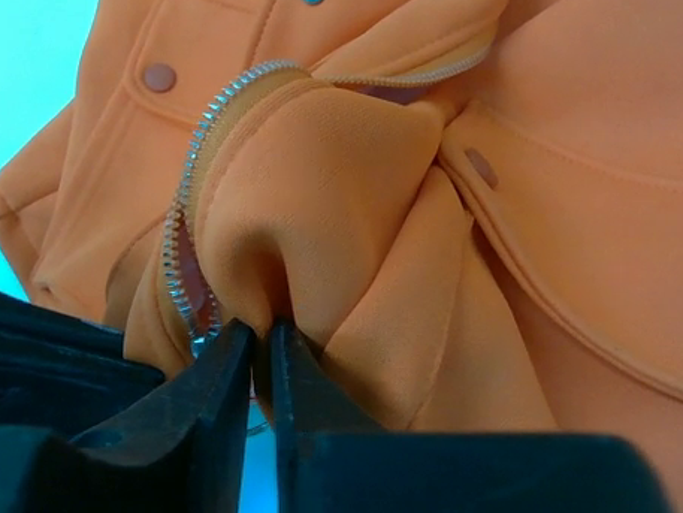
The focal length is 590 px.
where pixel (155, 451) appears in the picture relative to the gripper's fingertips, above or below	Below.
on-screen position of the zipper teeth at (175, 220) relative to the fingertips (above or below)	Above.
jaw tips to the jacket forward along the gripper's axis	3.7cm.
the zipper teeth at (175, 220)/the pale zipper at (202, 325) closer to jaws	The pale zipper.
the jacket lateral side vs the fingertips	Right.
